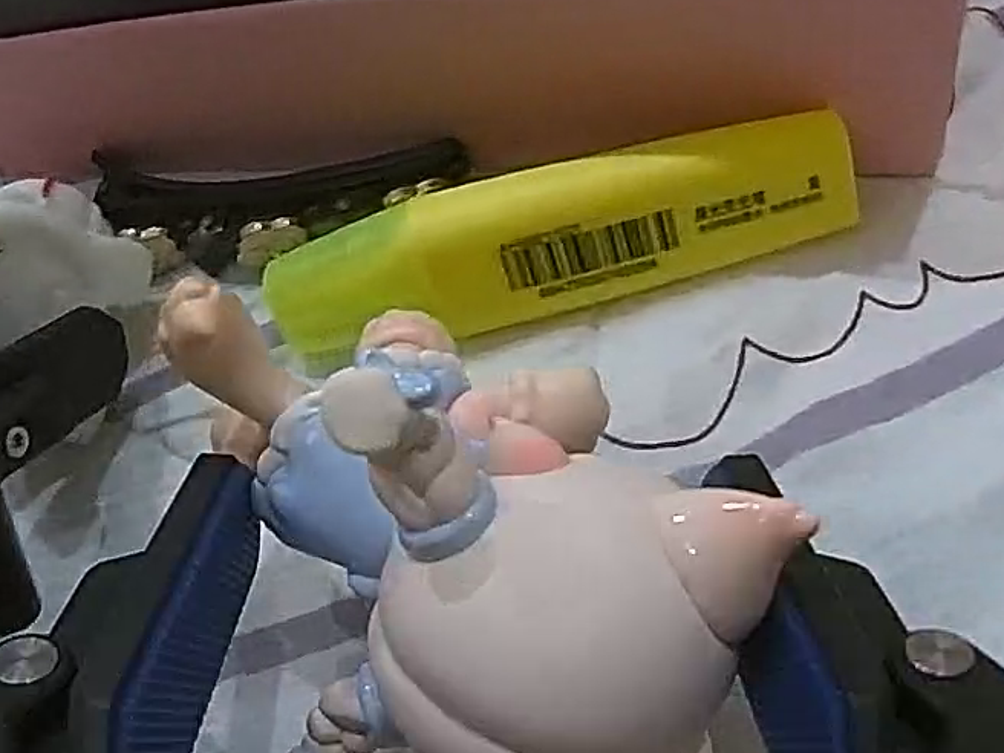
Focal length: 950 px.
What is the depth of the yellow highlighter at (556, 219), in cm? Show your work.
Real size ≈ 2.5 cm
Opposite edges: (543, 166), (579, 307)
Apparent size = √((579 - 543)² + (307 - 166)²) = 146 px
Distance from the camera = focal length × real size / apparent size = 950 × 2.5 / 146 = 16.3 cm
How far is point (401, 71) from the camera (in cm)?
16.7
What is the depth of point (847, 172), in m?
0.147
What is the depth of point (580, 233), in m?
0.154
